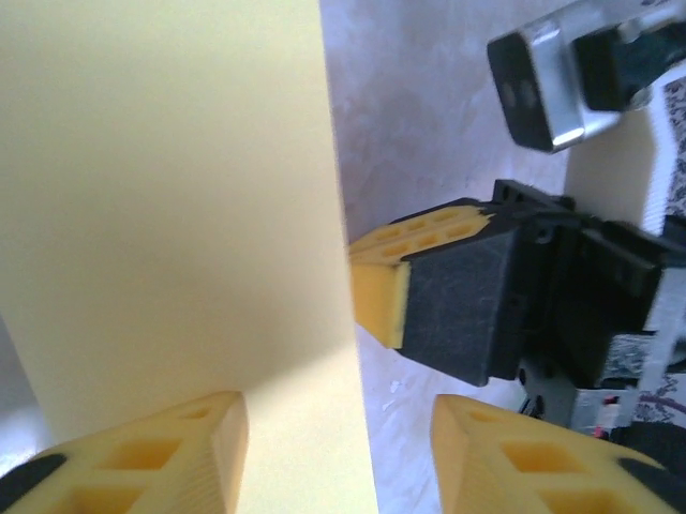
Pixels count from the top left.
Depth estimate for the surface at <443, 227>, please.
Approximately 6.1in.
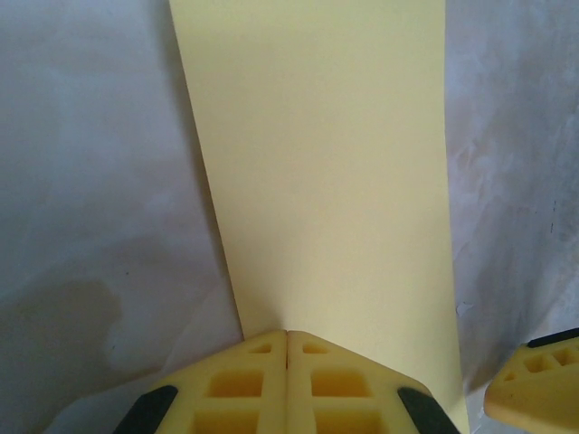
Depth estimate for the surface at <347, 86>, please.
Approximately 3.9in.
